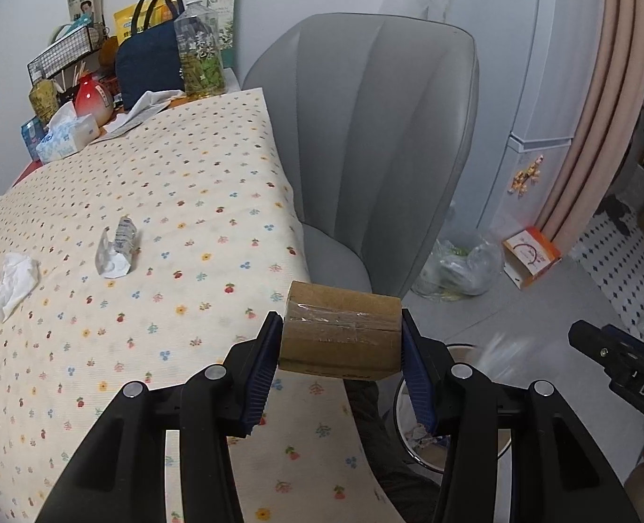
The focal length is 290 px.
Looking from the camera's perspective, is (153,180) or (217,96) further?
(217,96)

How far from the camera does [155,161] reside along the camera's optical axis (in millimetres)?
316

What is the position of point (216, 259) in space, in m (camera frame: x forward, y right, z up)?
(0.206, -0.078, 0.001)

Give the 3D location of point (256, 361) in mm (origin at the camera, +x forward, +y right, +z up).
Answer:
(89, -21, -33)

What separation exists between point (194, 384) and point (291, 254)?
14.8cm

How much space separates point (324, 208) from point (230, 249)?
42.4cm

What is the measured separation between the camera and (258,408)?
0.082m

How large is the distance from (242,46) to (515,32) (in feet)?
2.787

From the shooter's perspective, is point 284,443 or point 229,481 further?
point 284,443

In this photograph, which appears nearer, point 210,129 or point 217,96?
point 210,129

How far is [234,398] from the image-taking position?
0.243 ft

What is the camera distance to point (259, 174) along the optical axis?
0.280m

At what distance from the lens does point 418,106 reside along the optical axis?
351mm

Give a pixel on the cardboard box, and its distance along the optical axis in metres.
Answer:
(340, 338), 0.102 metres

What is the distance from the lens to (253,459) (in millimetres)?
119

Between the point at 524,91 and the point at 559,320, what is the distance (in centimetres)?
91.4

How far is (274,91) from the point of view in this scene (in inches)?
19.55

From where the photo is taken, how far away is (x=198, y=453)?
0.050 m
